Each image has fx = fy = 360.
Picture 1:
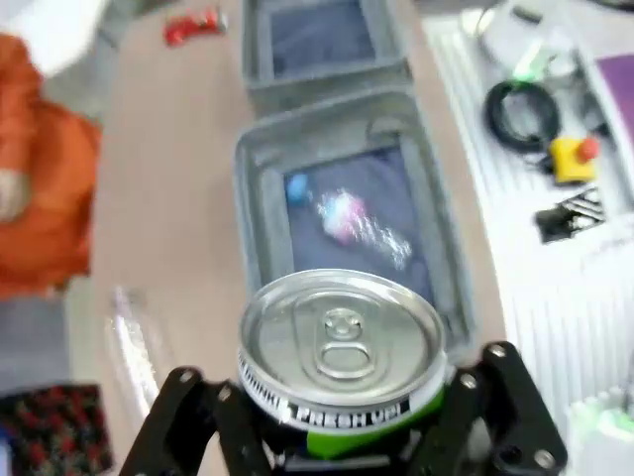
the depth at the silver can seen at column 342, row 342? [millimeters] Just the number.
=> 103
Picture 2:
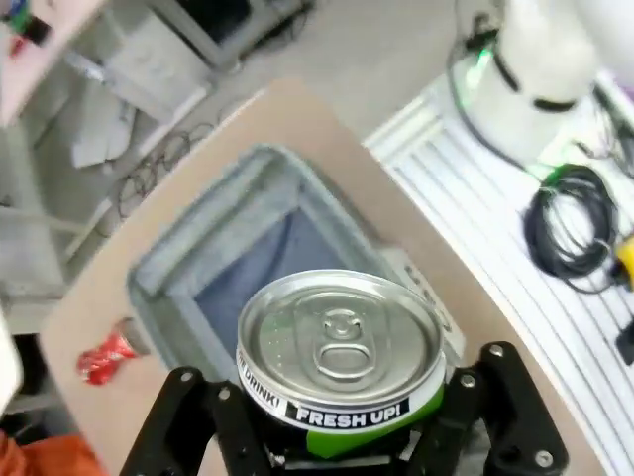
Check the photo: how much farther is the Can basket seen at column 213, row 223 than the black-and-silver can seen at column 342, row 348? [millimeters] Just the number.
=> 249
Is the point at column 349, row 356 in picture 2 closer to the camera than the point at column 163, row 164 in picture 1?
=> Yes.
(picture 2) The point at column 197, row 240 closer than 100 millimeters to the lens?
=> No.
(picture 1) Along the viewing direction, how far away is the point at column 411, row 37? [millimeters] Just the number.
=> 505
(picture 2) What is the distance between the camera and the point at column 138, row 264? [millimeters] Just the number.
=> 333
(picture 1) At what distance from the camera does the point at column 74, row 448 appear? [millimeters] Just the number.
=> 688
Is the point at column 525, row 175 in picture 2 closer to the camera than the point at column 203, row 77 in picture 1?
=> Yes.
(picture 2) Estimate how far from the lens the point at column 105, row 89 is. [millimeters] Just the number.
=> 1549
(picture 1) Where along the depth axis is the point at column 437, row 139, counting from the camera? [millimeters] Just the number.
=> 461
